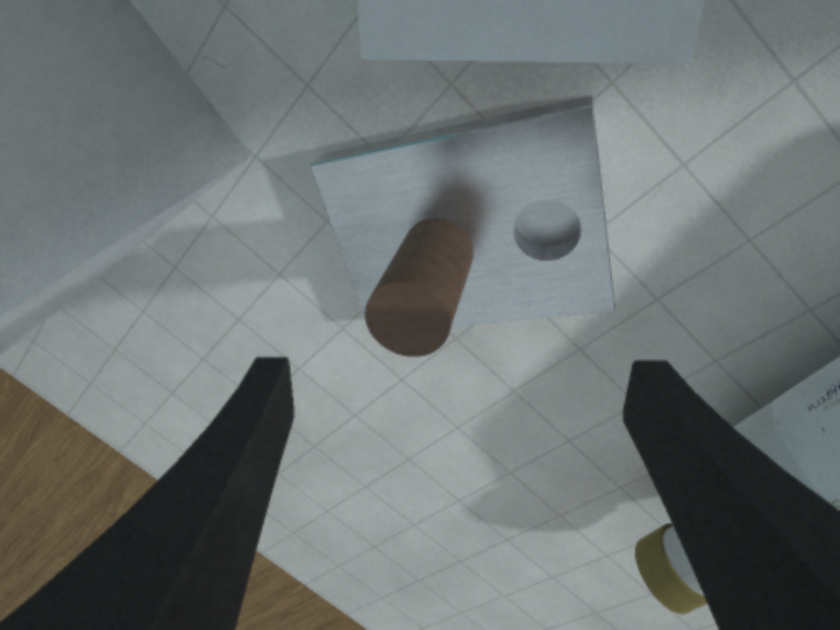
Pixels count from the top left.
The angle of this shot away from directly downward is 35 deg.
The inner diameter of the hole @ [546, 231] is 2.1 centimeters.
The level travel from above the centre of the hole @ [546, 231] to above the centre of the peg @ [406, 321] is 3.7 centimeters.
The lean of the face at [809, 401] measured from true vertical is 5 deg.
